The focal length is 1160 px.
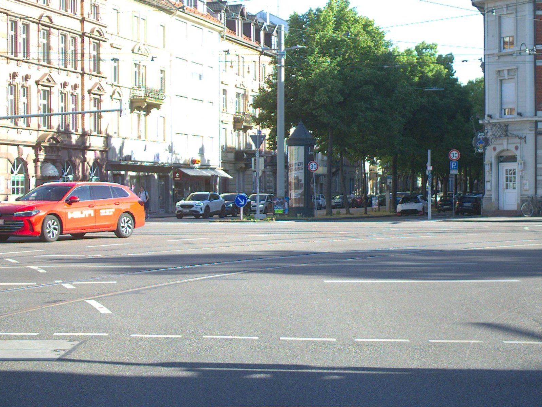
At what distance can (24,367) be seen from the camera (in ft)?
29.3

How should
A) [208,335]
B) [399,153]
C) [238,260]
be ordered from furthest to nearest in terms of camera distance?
[399,153], [238,260], [208,335]

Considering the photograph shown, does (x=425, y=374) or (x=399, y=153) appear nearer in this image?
(x=425, y=374)

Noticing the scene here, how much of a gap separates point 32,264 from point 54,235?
1060cm

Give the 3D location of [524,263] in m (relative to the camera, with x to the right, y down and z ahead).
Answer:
(4.51, 1.06, 20.59)

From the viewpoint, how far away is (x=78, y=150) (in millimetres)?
71674

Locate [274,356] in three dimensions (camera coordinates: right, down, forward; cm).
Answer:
(3, 129, 987)

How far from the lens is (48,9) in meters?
68.0

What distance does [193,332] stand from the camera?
11.1 m

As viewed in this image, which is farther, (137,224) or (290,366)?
(137,224)

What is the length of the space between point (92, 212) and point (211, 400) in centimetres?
2125

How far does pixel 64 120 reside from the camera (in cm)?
6989

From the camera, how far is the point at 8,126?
63447mm

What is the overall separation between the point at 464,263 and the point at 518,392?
12.3 metres

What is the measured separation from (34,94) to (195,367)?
2343 inches

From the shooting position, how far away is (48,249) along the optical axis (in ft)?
82.0

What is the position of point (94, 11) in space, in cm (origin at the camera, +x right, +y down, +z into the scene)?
(-1122, -1208, 7361)

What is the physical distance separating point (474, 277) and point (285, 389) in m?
9.94

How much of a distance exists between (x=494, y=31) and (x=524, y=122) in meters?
5.12

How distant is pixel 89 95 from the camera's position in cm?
7323

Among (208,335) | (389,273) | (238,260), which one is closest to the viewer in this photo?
(208,335)

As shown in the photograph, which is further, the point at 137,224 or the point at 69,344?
the point at 137,224

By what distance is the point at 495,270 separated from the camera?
19142 mm
